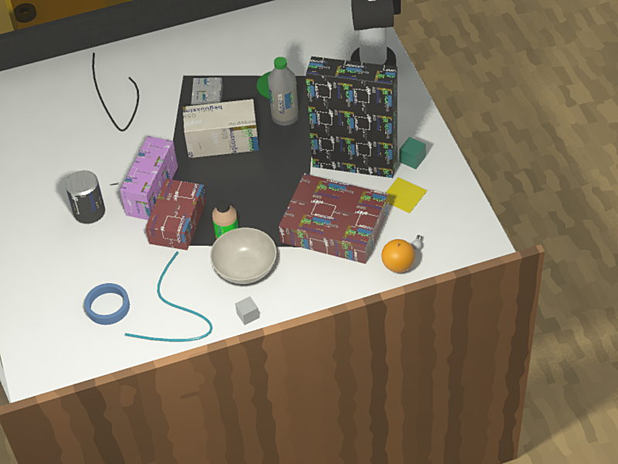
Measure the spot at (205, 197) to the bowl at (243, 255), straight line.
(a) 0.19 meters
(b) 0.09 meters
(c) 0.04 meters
a
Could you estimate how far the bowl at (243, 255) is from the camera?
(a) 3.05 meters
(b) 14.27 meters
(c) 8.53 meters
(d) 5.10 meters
a
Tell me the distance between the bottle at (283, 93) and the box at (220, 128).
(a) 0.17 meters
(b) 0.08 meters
a
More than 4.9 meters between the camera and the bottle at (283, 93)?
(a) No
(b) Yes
a
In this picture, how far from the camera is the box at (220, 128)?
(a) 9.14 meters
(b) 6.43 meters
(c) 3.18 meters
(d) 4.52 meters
c
